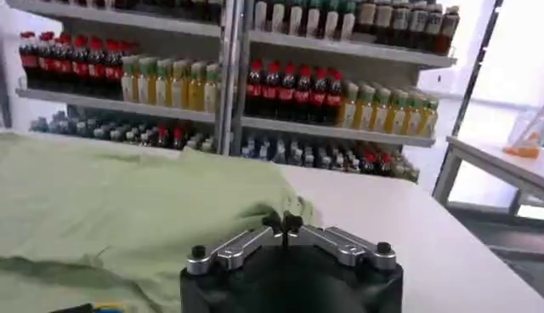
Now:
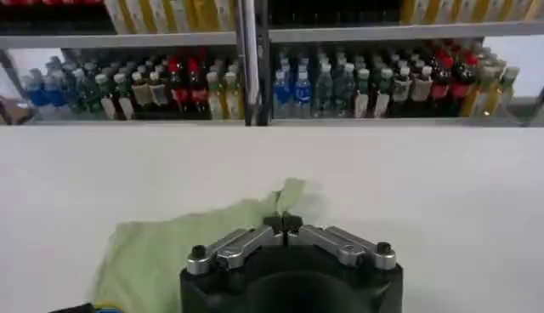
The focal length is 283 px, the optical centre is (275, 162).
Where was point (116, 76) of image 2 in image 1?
[111, 132]
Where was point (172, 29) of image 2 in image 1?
[168, 104]
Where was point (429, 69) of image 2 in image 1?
[357, 161]
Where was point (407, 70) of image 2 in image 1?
[341, 160]
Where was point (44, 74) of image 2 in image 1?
[49, 122]
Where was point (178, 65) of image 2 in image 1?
[166, 132]
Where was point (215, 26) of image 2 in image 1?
[201, 108]
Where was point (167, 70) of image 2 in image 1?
[156, 133]
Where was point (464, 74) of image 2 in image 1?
[383, 168]
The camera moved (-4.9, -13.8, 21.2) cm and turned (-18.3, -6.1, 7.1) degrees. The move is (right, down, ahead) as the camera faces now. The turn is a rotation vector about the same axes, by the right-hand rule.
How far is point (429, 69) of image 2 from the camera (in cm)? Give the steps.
Same point in image 1: (357, 161)
Lens distortion: small
Without the rotation = (357, 161) rotated by (18.3, 6.1, -7.1) degrees = (390, 52)
Parallax in x = 390 - 429 = -39 px
Pixels from centre = 390 - 275 = 115 px
Depth = (focal length × move right - pixels from centre × move ahead) / parallax = (283 × (-4.9) - 115 × 21.2) / (-39) = (-1386.7 - 2438) / (-39) = -3824.7 / (-39) = 98.1 cm
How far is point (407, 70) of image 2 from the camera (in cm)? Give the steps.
Same point in image 1: (341, 160)
Lens distortion: small
Without the rotation = (341, 160) rotated by (18.3, 6.1, -7.1) degrees = (372, 53)
Parallax in x = 372 - 407 = -35 px
Pixels from centre = 372 - 275 = 97 px
Depth = (focal length × move right - pixels from centre × move ahead) / parallax = (283 × (-4.9) - 97 × 21.2) / (-35) = (-1386.7 - 2056.4) / (-35) = -3443.1 / (-35) = 98.4 cm
